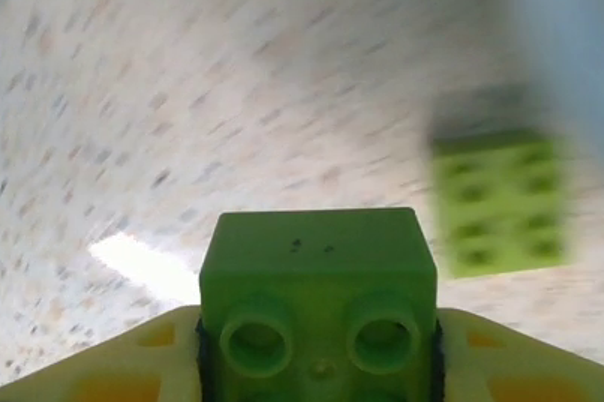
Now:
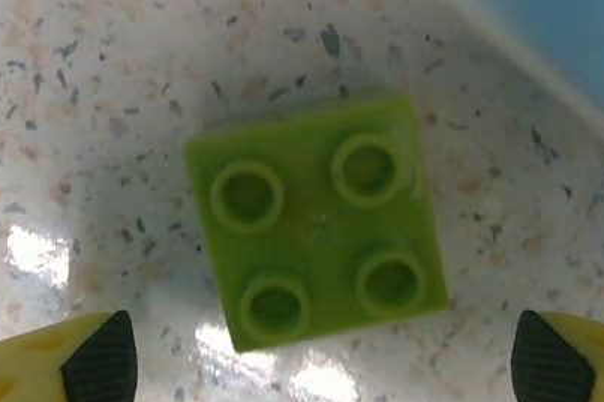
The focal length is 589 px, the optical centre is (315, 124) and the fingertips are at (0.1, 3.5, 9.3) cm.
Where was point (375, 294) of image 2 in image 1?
[534, 251]
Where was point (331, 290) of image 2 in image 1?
[509, 247]
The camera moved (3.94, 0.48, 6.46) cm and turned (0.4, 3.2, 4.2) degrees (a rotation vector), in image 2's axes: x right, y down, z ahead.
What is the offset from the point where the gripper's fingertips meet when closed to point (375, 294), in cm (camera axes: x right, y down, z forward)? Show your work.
In image 1: (534, 251)
Lens distortion: small
With the camera's turn undone = (534, 251) rotated by (-0.4, -3.2, -4.2) degrees = (506, 238)
Shift in x = 506 - 375 = 131 px
Pixels from centre = 506 - 315 = 191 px
Depth = (focal length * move right - pixels from centre * move ahead) / shift = (589 * 3.94 - 191 * 6.46) / 131 = (2320.66 - 1233.86) / 131 = 1086.8 / 131 = 8.3 cm
Right of the camera = (x - centre x) * depth / focal length = (375 - 315) * 8.3 / 589 = 0.8 cm
Down from the camera = (y - centre y) * depth / focal length = (294 - 124) * 8.3 / 589 = 2.4 cm
Offset = (right, down, depth) - fingertips = (0.8, 2.4, 8.3) - (0.1, 3.5, 9.3) = (0.7, -1.1, -1.0) cm
Would the fingertips close on that exact spot? maybe
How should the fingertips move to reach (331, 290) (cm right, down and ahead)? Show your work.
In image 1: (509, 247)
Lens distortion: small
With the camera's turn undone = (509, 247) rotated by (-0.4, -3.2, -4.2) degrees = (482, 236)
Shift in x = 482 - 331 = 151 px
Pixels from centre = 482 - 315 = 167 px
Depth = (focal length * move right - pixels from centre * move ahead) / shift = (589 * 3.94 - 167 * 6.46) / 151 = (2320.66 - 1078.82) / 151 = 1241.84 / 151 = 8.2 cm
Right of the camera = (x - centre x) * depth / focal length = (331 - 315) * 8.2 / 589 = 0.2 cm
Down from the camera = (y - centre y) * depth / focal length = (290 - 124) * 8.2 / 589 = 2.3 cm
Offset = (right, down, depth) - fingertips = (0.2, 2.3, 8.2) - (0.1, 3.5, 9.3) = (0.1, -1.2, -1.1) cm
Would the fingertips close on that exact spot? maybe
